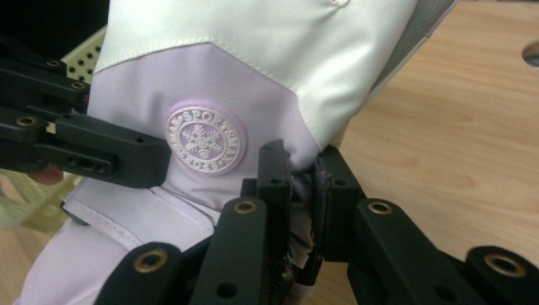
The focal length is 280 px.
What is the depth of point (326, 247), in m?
0.082
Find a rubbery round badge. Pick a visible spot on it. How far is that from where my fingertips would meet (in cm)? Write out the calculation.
Where the fingertips would meet: at (290, 168), depth ≈ 11.2 cm
Rubbery round badge: at (205, 128), depth ≈ 9.5 cm
Ahead = object depth - fingertip depth = 9.5 - 11.2 = -1.7 cm
Right of the fingertips ≈ -3.1 cm
Down from the fingertips ≈ -1.5 cm
Distance = √(ahead² + right² + down²) = √((-1.7)² + (-3.1)² + (-1.5)²) = 3.8 cm
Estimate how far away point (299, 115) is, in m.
0.095
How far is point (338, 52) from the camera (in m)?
0.085
